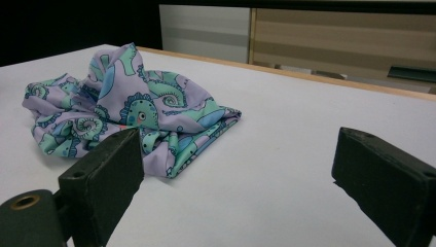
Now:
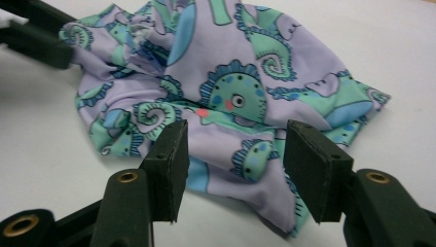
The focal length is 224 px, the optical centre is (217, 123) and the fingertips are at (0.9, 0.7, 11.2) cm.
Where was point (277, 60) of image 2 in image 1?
[174, 98]
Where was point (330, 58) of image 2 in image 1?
[204, 93]
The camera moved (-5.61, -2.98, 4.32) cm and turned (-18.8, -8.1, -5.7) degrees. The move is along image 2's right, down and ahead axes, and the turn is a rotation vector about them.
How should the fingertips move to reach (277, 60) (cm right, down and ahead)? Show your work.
Same point in image 1: (174, 98)
Lens distortion: small
Corrected for the turn = (174, 98) rotated by (18.8, 8.1, 5.7) degrees = (211, 16)
Disparity in x = 211 - 277 = -66 px
Pixels from centre = 211 - 217 = -6 px
Depth = (focal length * move right - pixels from centre * move ahead) / disparity = (224 * (-5.61) - (-6) * 4.32) / (-66) = (-1256.64 - (-25.92)) / (-66) = -1230.72 / (-66) = 18.6 cm
Right of the camera = (x - centre x) * depth / focal length = (277 - 217) * 18.6 / 224 = 5.0 cm
Down from the camera = (y - centre y) * depth / focal length = (60 - 123) * 18.6 / 224 = -5.2 cm
From the fingertips = (right, down, depth) - fingertips = (5.0, -5.2, 18.6) - (0.9, 0.7, 11.2) = (4.1, -5.9, 7.4) cm
Would the fingertips close on that exact spot? no
